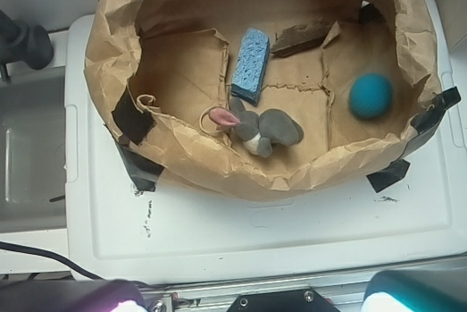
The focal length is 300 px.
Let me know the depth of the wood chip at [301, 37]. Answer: The wood chip at [301, 37] sits about 11.6 inches away.
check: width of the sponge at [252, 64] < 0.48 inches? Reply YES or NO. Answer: NO
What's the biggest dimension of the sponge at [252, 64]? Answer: Looks like 2.8 inches.
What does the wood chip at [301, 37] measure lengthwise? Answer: 2.5 inches, roughly.
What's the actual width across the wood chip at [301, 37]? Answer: Somewhere near 1.0 inches.
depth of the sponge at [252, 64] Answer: 11.2 inches, roughly.
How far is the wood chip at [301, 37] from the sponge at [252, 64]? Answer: Best guess: 2.4 inches.
